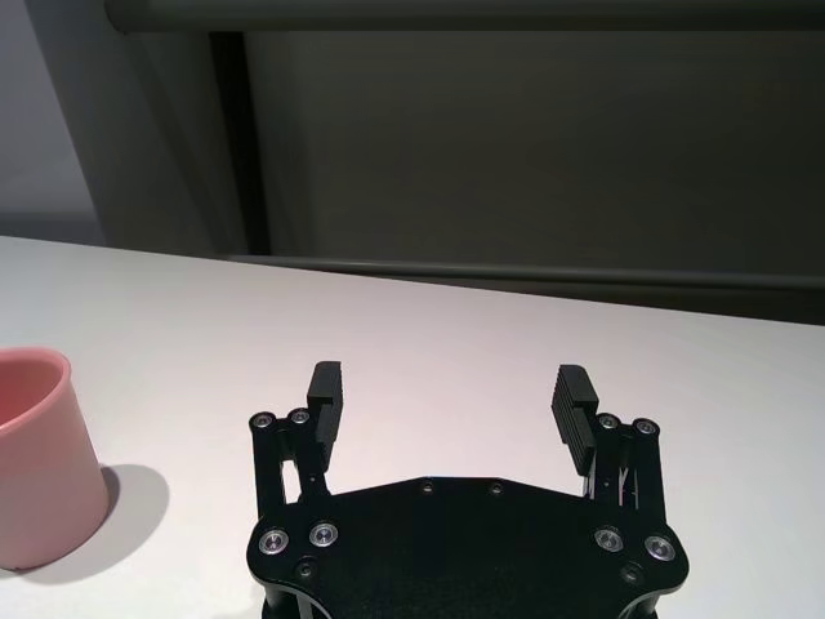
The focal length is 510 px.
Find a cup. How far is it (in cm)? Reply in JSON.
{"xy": [40, 457], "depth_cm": 20.3}
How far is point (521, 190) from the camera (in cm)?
87.3
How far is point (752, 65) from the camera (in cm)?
73.5
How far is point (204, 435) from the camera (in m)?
0.298
